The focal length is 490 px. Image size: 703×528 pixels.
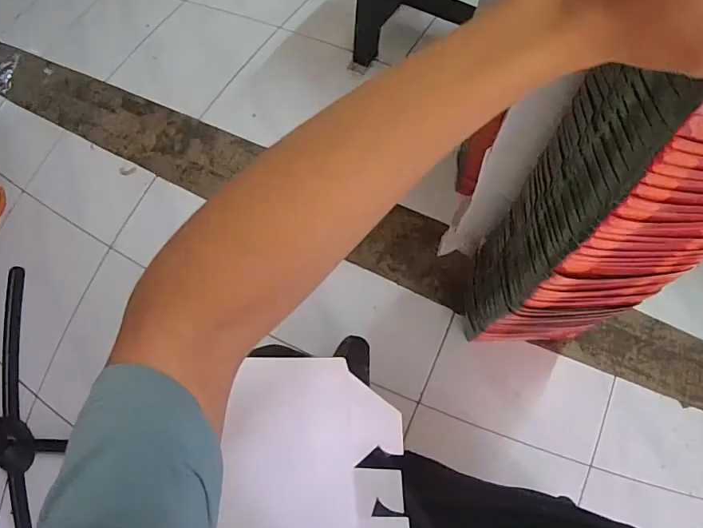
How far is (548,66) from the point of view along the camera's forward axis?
18.9 cm

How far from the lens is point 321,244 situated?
228 mm

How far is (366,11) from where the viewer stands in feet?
2.688

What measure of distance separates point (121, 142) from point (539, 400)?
886 millimetres

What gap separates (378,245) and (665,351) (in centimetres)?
54.8

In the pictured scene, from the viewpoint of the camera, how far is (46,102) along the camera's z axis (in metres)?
0.948

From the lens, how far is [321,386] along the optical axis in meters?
0.519

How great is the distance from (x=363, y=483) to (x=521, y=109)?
41.0 cm

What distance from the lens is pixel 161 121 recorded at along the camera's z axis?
889mm

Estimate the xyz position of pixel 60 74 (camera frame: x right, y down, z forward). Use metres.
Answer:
(-0.742, -0.442, 0.980)

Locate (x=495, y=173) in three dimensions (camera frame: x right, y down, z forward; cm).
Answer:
(13.8, -9.0, 45.9)

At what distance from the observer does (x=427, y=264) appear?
2.563 ft

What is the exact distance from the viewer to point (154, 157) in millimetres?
858

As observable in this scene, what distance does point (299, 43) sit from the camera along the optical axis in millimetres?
990

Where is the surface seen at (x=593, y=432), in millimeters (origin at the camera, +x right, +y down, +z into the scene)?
(376, 276, 683)
